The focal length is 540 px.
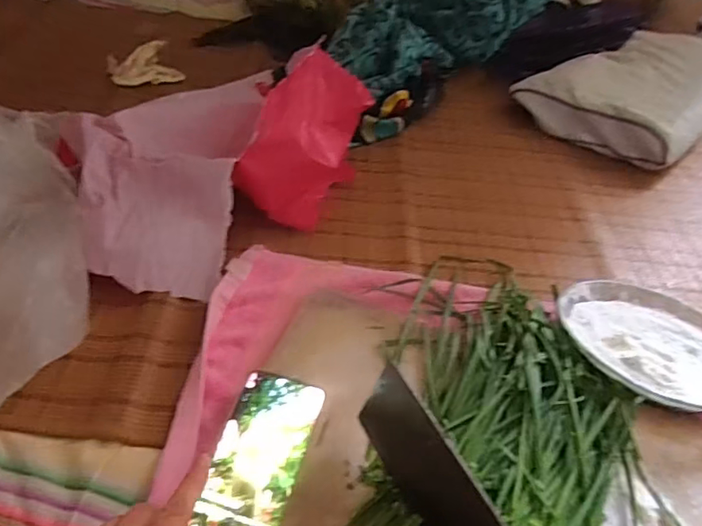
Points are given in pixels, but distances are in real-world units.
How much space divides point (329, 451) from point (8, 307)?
0.304m

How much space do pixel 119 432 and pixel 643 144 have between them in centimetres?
80.2

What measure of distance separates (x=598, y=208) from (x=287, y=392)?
1.730ft

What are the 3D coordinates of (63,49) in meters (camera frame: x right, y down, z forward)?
(-0.537, -0.400, 0.970)

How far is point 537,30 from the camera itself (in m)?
1.091

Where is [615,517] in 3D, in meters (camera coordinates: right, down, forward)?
(0.202, 0.195, 0.432)

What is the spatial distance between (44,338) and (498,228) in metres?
0.546

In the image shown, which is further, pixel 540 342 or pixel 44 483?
pixel 540 342

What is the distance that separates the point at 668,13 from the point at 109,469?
144.6 cm

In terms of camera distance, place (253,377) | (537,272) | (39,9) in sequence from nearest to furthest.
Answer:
(253,377), (537,272), (39,9)

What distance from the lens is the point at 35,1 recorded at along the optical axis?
103.5 centimetres

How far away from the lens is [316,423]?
0.468 m

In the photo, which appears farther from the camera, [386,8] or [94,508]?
[386,8]

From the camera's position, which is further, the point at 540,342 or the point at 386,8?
the point at 386,8

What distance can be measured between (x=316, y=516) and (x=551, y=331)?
28.1 cm

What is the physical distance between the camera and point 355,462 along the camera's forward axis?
44.6 cm

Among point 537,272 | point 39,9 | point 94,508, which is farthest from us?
point 39,9

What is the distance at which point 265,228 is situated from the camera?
668 mm

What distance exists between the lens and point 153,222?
588 millimetres

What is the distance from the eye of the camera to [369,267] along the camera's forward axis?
0.638m

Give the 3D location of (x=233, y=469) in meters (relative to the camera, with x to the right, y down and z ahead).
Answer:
(-0.095, 0.165, 0.426)

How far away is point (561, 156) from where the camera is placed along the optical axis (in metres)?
0.875

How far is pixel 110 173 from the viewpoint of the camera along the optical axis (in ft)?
1.928
